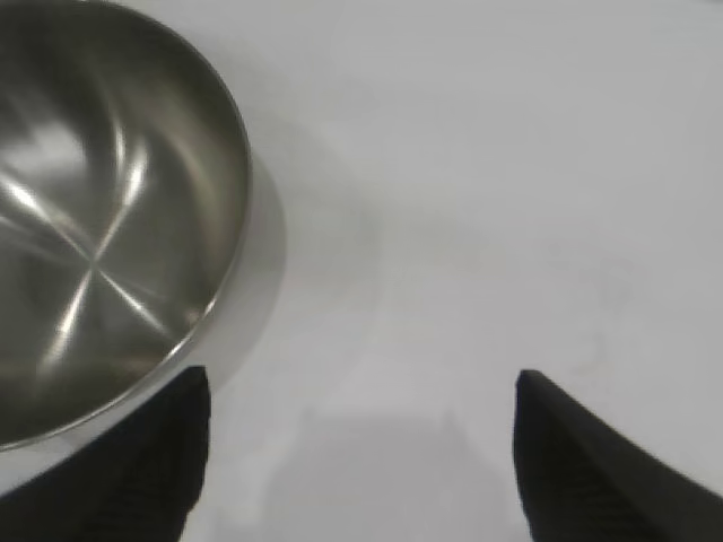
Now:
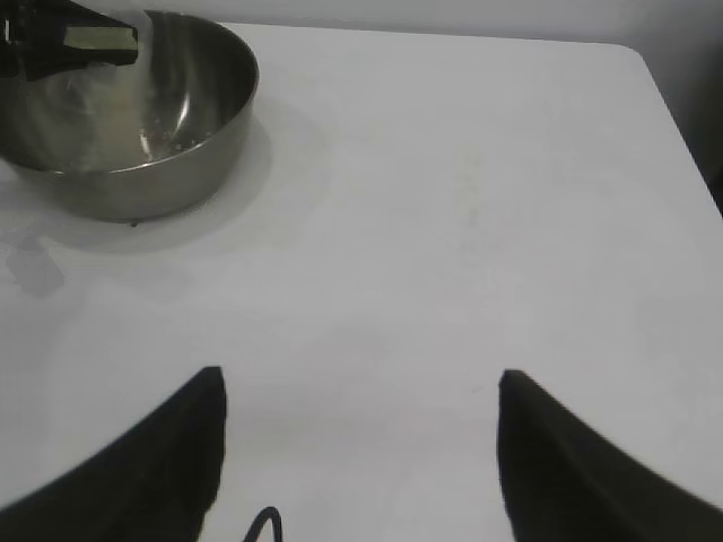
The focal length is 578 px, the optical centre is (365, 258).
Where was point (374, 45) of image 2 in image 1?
[455, 33]
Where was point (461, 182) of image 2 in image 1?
[563, 354]
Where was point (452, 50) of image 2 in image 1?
[577, 50]
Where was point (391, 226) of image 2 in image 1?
[447, 441]
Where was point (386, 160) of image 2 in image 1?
[452, 296]
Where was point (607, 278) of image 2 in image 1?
out of view
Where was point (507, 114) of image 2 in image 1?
[652, 206]
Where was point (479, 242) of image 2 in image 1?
hidden
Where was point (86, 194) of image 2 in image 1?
out of view
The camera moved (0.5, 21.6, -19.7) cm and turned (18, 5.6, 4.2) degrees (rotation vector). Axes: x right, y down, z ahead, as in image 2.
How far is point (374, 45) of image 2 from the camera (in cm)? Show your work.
Match in image 1: (455, 33)
Lens distortion: small
Without the rotation = (455, 33) rotated by (-18, -5.6, -4.2) degrees = (384, 223)
Disparity in y = 223 - 45 = 178 px
Pixels from centre = 223 - 258 = -35 px
Depth = (focal length · move down - pixels from centre · move ahead) / disparity = (578 · 21.6 - (-35) · (-19.7)) / 178 = (12484.8 - 689.5) / 178 = 11795.3 / 178 = 66.3 cm
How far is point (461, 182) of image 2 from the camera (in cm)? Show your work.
Match in image 1: (563, 354)
Lens distortion: small
Without the rotation = (563, 354) rotated by (-18, -5.6, -4.2) degrees = (532, 537)
Disparity in y = 537 - 182 = 355 px
Pixels from centre = 537 - 258 = 279 px
Depth = (focal length · move down - pixels from centre · move ahead) / disparity = (578 · 21.6 - 279 · (-19.7)) / 355 = (12484.8 - (-5496.3)) / 355 = 17981.1 / 355 = 50.7 cm
